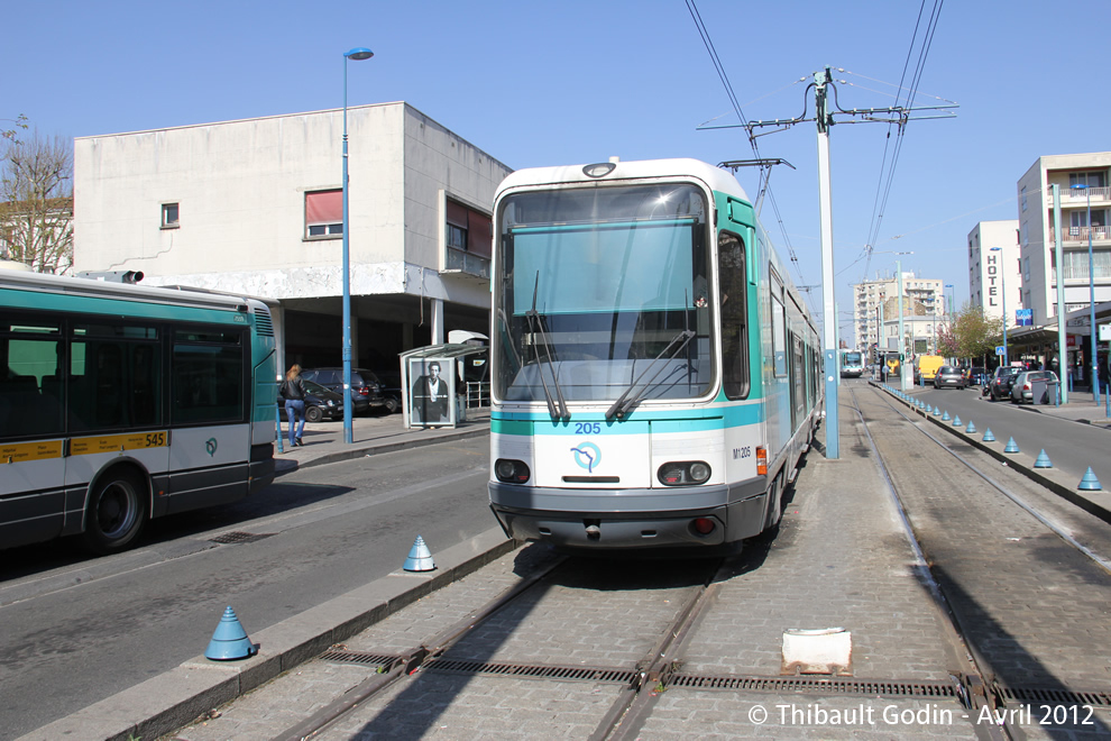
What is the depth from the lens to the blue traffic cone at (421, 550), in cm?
660.9
